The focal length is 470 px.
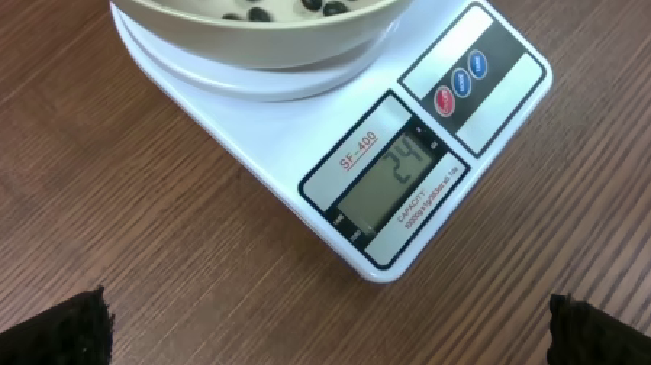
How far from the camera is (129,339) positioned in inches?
8.39

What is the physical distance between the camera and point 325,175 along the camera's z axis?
21.5 cm

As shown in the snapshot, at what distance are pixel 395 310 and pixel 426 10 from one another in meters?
0.152

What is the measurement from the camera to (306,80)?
0.683 feet

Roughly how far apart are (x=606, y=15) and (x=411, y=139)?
0.166 meters

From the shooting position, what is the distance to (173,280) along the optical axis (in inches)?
8.68

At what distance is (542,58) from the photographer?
0.246 metres

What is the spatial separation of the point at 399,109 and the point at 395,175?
0.033m

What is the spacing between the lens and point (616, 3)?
0.923ft

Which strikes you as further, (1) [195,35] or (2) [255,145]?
(2) [255,145]

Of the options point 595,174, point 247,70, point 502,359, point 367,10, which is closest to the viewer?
point 367,10

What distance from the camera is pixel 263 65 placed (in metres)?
0.179

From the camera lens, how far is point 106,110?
0.768ft

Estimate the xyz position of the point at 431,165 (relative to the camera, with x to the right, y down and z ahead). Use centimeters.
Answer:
(5.1, -0.8, 22.5)

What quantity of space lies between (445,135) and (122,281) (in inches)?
6.54

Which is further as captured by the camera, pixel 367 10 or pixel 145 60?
pixel 145 60

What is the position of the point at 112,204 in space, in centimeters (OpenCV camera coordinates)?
(-10.0, 1.0, 22.5)

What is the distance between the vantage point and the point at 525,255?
240 millimetres

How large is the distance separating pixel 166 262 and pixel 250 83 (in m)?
0.092

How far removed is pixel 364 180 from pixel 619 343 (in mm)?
147

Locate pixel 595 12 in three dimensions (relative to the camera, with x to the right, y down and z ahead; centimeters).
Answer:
(16.7, -10.5, 27.8)

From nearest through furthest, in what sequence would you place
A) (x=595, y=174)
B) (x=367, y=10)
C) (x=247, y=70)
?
(x=367, y=10)
(x=247, y=70)
(x=595, y=174)

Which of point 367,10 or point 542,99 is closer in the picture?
point 367,10
